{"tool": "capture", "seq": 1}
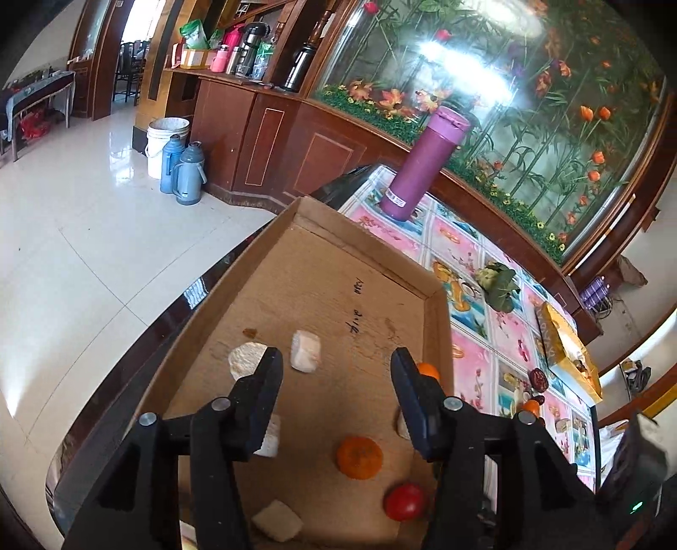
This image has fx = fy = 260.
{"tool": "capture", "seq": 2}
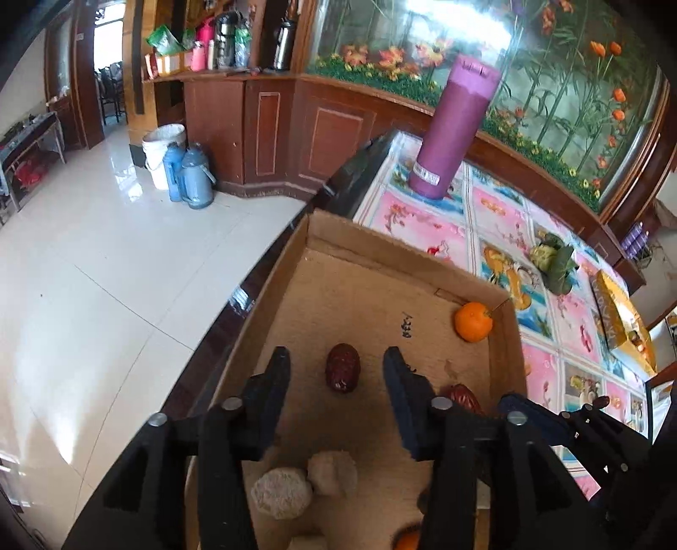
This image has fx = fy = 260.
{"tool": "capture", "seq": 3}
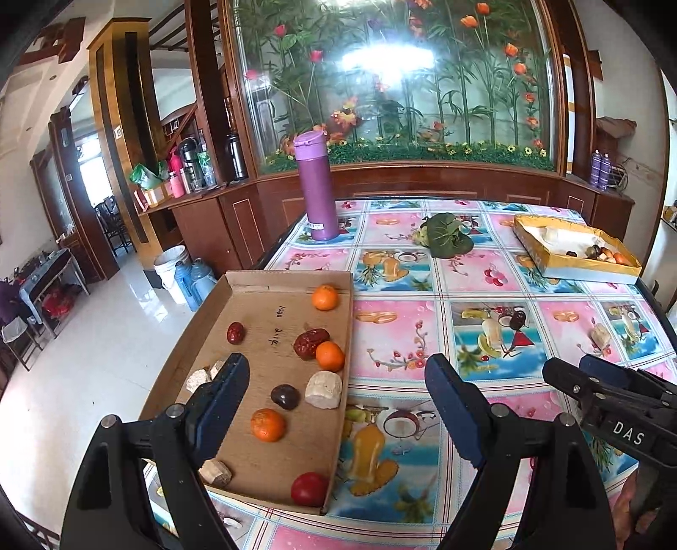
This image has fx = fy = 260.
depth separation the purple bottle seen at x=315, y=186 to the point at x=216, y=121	76 centimetres
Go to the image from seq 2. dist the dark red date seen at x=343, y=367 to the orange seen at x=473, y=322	12 centimetres
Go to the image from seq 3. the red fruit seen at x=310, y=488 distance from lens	15 centimetres
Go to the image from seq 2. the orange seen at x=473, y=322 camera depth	19 centimetres
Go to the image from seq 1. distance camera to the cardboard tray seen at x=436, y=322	28 centimetres
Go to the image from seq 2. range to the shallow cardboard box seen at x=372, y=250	21 centimetres
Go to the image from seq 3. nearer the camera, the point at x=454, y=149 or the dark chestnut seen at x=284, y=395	the dark chestnut seen at x=284, y=395
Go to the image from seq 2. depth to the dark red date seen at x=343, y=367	15 centimetres
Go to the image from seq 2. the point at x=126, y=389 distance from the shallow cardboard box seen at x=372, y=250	106 centimetres
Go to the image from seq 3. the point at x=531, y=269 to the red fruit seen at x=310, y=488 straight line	46 centimetres
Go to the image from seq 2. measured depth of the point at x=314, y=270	21 centimetres
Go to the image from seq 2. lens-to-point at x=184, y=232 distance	119 centimetres
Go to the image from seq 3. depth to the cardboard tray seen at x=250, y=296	39 centimetres
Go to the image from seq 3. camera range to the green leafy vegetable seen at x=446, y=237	42 centimetres
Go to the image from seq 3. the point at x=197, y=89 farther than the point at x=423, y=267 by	62 centimetres
